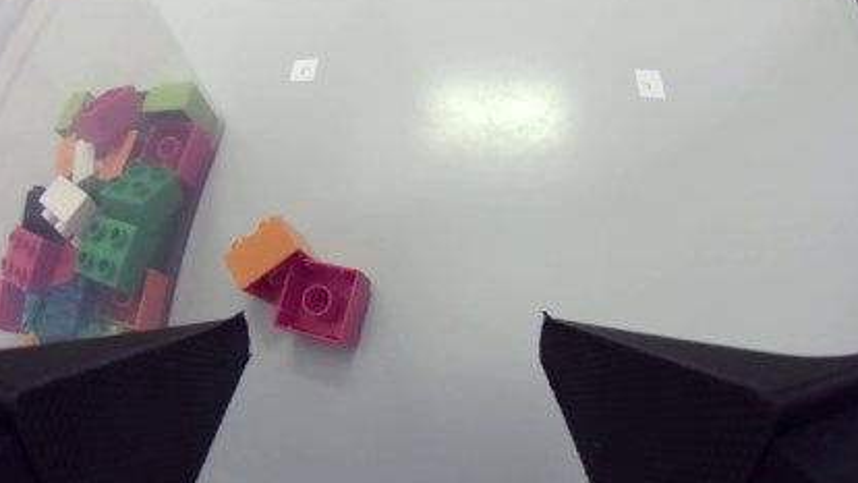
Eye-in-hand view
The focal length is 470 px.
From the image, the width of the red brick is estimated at 37mm.
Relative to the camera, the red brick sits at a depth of 197mm.
